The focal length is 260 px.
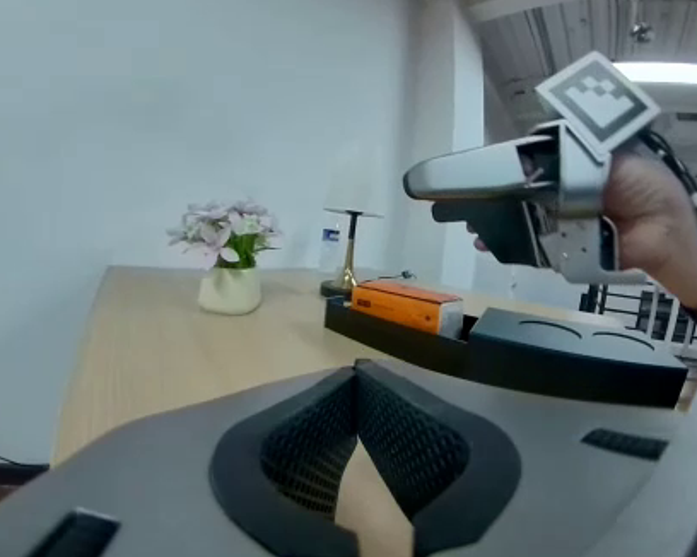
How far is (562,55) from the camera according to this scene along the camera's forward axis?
58.76 inches

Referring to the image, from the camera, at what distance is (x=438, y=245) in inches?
50.05

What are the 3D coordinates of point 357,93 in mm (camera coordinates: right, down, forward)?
(40, -813, 955)

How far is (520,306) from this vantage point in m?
0.65

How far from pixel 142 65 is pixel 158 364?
763 millimetres

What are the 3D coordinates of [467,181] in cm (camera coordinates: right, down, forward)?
(7.9, -6.3, 15.4)

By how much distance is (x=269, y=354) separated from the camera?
314 millimetres

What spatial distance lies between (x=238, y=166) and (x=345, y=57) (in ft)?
2.31

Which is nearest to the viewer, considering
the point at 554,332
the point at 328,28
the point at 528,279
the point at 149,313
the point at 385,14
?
the point at 554,332

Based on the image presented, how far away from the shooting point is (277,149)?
79.3 cm

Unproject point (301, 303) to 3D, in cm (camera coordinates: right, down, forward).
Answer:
(-9.8, 5.3, 54.0)

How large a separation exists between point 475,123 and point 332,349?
159.0 centimetres

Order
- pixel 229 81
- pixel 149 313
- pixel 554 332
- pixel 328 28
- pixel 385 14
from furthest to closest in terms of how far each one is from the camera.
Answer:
1. pixel 385 14
2. pixel 328 28
3. pixel 229 81
4. pixel 149 313
5. pixel 554 332

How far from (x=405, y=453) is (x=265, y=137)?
90.1cm

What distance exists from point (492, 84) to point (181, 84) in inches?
114.08

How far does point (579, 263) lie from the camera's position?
0.14 metres

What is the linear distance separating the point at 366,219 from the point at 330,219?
0.22 metres

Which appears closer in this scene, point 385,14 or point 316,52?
point 316,52

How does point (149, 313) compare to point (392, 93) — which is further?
point (392, 93)

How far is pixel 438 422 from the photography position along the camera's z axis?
2.77 inches

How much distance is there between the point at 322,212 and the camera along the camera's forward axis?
0.98 meters

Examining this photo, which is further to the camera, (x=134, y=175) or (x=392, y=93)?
(x=392, y=93)

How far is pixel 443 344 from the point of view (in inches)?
11.82
